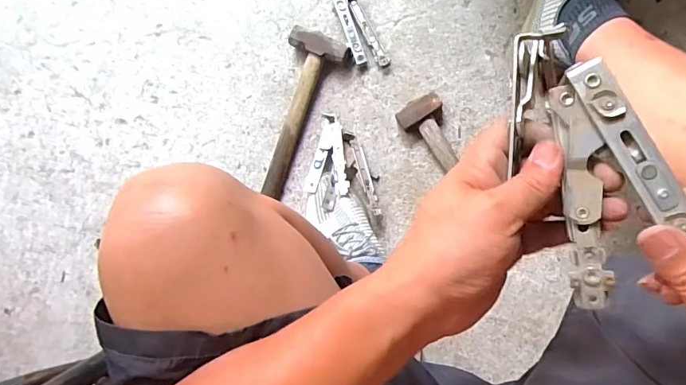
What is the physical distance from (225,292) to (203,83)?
65.2 cm

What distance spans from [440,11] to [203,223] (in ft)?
2.121

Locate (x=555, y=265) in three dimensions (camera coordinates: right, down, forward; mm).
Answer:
(359, 123, 732)

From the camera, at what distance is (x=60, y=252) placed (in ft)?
2.981

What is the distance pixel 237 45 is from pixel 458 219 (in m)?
0.724

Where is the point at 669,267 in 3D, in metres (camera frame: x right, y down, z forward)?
(0.171, 0.039, 0.224)

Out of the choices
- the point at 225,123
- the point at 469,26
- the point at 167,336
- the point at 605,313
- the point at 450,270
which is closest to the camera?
the point at 450,270

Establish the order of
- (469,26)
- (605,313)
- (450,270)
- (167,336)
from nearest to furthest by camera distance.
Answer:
(450,270) < (167,336) < (605,313) < (469,26)

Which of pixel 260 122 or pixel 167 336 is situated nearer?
pixel 167 336

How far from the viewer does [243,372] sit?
281mm

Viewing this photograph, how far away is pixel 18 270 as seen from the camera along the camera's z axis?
35.50 inches

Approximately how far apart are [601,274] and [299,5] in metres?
0.747

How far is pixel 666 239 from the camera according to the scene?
0.222 m

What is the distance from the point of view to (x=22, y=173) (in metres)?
0.924

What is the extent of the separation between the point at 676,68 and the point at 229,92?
0.702 metres

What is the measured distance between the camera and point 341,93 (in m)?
0.815

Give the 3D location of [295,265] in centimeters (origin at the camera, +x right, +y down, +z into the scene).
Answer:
(-3.7, 5.7, 35.1)

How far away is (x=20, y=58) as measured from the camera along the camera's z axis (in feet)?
3.121

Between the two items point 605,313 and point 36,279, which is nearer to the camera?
point 605,313

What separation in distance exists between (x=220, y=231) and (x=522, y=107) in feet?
0.716

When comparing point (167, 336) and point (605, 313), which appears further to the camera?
point (605, 313)

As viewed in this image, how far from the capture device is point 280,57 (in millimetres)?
842

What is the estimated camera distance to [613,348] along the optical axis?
1.161 ft
